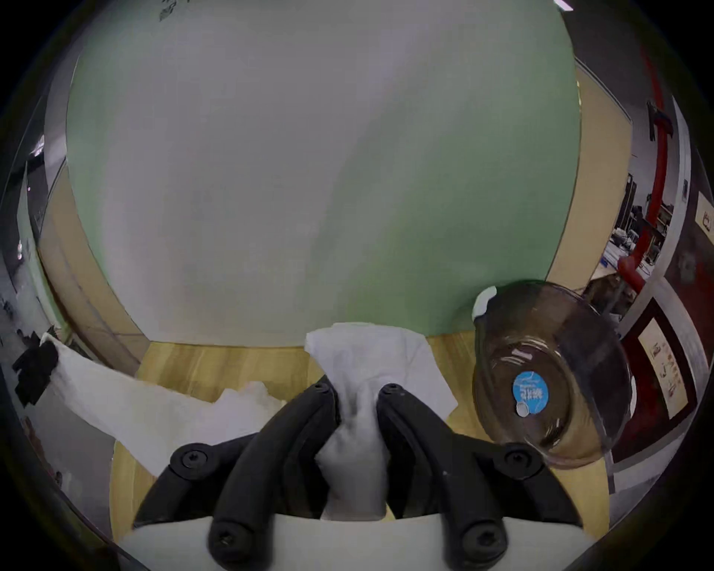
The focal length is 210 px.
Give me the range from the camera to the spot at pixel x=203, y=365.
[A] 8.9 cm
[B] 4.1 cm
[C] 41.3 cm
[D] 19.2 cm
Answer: C
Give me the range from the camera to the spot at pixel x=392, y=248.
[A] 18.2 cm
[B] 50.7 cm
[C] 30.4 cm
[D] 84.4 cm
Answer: C
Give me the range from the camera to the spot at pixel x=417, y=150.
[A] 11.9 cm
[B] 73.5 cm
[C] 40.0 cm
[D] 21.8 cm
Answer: D
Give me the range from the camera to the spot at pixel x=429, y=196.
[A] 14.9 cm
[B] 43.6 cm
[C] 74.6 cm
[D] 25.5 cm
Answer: D
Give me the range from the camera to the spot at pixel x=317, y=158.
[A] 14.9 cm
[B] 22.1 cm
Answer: B
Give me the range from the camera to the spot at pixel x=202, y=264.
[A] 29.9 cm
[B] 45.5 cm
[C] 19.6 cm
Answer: A
